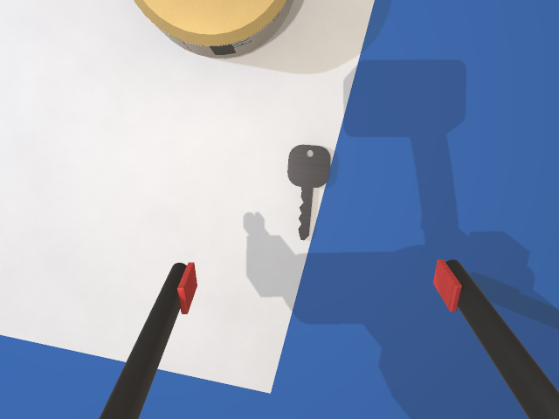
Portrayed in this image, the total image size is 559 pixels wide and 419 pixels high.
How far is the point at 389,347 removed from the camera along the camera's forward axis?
24.4 centimetres

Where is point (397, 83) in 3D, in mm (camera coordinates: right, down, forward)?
(67, -72, 215)

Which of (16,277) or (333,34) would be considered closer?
(333,34)

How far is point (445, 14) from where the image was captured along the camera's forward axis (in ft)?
0.685

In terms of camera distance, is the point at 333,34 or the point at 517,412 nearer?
the point at 333,34

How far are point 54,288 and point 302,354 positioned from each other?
162 mm

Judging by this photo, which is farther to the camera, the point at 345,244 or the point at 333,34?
the point at 345,244

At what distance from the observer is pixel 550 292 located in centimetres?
23.7

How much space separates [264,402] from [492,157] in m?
0.211

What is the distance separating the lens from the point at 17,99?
0.216m

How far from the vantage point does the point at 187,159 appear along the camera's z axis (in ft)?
0.730

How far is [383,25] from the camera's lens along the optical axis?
0.210m

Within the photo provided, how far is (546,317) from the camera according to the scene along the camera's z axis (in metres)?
0.240

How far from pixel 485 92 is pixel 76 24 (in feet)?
0.765

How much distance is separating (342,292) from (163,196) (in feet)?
0.410

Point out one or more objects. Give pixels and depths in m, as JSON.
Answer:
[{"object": "key", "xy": [307, 178], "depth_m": 0.221}]

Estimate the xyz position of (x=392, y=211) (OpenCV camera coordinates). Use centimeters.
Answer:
(6.8, 0.1, 22.8)

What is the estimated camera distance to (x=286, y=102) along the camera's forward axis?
217 millimetres
